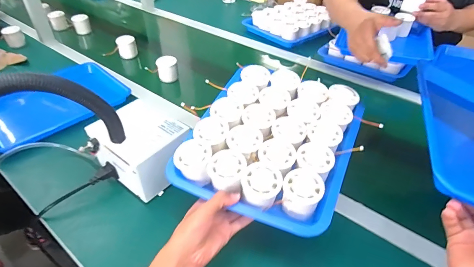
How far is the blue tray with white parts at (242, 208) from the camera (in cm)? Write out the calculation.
Endpoints: (169, 159), (327, 228)
True span ≈ 29.8 cm
Span in the image = sqrt((327 - 169)^2 + (228 - 159)^2) = 172 px
Focal length ≈ 330 px
Distance = focal length * true span / span in the image = 330 * 29.8 / 172 = 57.2 cm
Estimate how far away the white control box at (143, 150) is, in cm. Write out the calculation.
Endpoints: (84, 128), (161, 194)
True span ≈ 20.2 cm
Span in the image = sqrt((161 - 84)^2 + (194 - 128)^2) = 101 px
Distance = focal length * true span / span in the image = 330 * 20.2 / 101 = 66.0 cm
